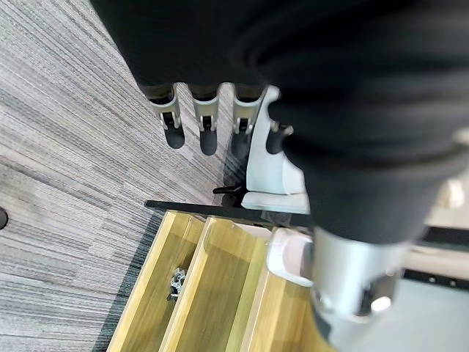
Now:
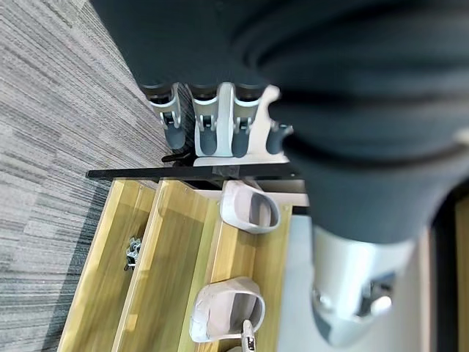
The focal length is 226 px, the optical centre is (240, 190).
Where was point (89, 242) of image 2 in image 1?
[139, 266]
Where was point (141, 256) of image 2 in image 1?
[185, 288]
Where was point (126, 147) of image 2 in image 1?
[181, 180]
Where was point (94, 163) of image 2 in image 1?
[152, 193]
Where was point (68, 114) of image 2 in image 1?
[136, 151]
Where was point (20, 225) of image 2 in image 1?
[86, 245]
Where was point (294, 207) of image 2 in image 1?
hidden
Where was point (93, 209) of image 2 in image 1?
[146, 235]
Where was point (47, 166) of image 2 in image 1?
[115, 195]
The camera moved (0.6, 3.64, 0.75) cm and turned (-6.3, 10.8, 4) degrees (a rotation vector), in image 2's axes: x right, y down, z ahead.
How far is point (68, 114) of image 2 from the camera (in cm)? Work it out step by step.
In image 1: (136, 151)
Lens distortion: small
Corrected for the turn = (136, 151) rotated by (6.3, -10.8, -4) degrees = (71, 129)
Parallax in y = 129 - 114 = 15 px
Pixels from centre = 129 - 190 = -61 px
Depth = (focal length × move down - pixels from centre × move ahead) / parallax = (226 × 3.64 - (-61) × 0.75) / 15 = (822.64 - (-45.75)) / 15 = 868.39 / 15 = 57.9 cm
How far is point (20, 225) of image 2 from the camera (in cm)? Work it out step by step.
In image 1: (86, 245)
Lens distortion: small
Corrected for the turn = (86, 245) rotated by (6.3, -10.8, -4) degrees = (23, 240)
Parallax in y = 240 - 225 = 15 px
Pixels from centre = 240 - 190 = 50 px
Depth = (focal length × move down - pixels from centre × move ahead) / parallax = (226 × 3.64 - 50 × 0.75) / 15 = (822.64 - 37.5) / 15 = 785.14 / 15 = 52.3 cm
